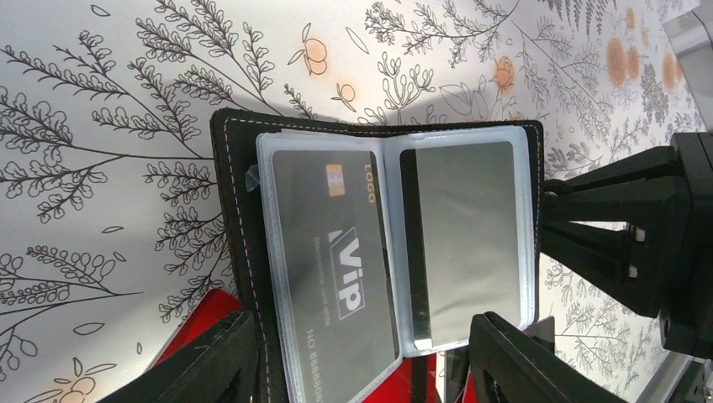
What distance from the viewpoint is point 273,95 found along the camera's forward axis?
13.0 cm

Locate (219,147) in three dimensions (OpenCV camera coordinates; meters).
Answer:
(-0.041, -0.016, 0.107)

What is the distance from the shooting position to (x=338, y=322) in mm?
126

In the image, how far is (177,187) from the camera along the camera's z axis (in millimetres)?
112

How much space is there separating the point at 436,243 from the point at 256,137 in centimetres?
8.4

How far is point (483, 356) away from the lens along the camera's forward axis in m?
0.08

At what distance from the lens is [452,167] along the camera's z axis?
15.4cm

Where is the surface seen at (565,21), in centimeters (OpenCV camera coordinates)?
(14.8, -12.8, 25.8)

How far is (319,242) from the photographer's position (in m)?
0.12

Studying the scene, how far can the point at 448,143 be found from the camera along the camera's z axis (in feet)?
0.50

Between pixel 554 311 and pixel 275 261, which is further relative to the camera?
pixel 554 311

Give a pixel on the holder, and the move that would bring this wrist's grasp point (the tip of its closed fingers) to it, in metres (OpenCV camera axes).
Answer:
[240,210], offset (-0.037, -0.032, 0.013)

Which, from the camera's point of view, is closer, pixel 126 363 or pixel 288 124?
pixel 126 363

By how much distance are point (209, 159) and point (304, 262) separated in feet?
0.15

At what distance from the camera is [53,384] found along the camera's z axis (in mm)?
95

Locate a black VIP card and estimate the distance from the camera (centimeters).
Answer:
[336,260], 12.7 centimeters

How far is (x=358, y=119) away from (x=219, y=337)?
103 mm

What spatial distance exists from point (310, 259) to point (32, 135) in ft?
0.27

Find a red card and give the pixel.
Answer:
[198, 323]

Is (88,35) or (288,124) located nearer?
(88,35)
